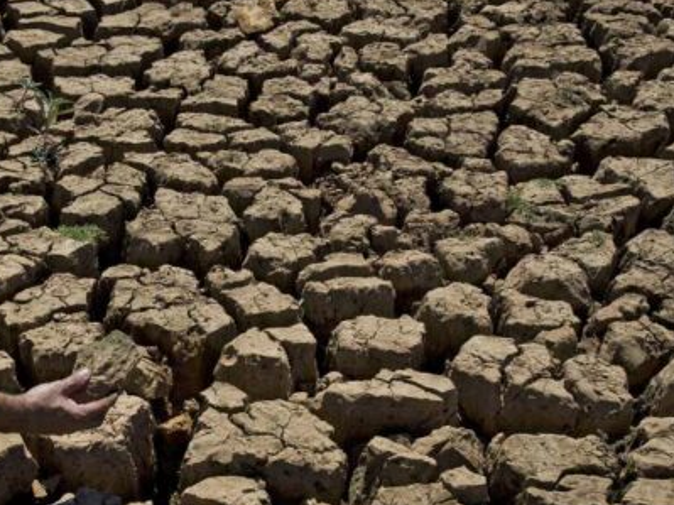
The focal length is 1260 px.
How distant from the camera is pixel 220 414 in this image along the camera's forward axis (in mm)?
2658

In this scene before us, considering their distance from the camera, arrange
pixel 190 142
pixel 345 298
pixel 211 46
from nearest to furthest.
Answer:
pixel 345 298, pixel 190 142, pixel 211 46

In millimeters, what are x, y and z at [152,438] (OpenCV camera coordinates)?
(-388, 392, 2626)

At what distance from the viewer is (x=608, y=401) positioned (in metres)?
2.77

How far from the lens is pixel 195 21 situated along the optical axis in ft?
14.8

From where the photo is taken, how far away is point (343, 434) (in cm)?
269

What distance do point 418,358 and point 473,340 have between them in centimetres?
13

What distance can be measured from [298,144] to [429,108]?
502 millimetres

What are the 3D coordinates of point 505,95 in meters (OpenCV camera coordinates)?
(0.52, -0.49, 4.06)

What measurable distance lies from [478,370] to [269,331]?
0.48 meters

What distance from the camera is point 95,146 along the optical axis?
3662 mm

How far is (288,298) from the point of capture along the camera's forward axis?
3037 mm

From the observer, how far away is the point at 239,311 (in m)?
3.00

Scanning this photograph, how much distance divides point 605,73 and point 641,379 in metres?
1.62

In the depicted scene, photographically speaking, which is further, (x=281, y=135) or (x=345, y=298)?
(x=281, y=135)

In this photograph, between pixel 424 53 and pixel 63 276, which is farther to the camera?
pixel 424 53

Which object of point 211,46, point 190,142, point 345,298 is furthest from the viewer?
point 211,46

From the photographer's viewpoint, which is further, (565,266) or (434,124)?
(434,124)

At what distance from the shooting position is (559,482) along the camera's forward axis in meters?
2.54

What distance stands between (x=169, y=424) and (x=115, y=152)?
1.21 meters

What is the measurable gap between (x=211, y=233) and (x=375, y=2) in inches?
66.6

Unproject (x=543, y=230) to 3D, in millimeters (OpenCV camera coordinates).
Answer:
(531, -56, 3402)

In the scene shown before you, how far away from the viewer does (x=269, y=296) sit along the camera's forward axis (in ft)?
9.96
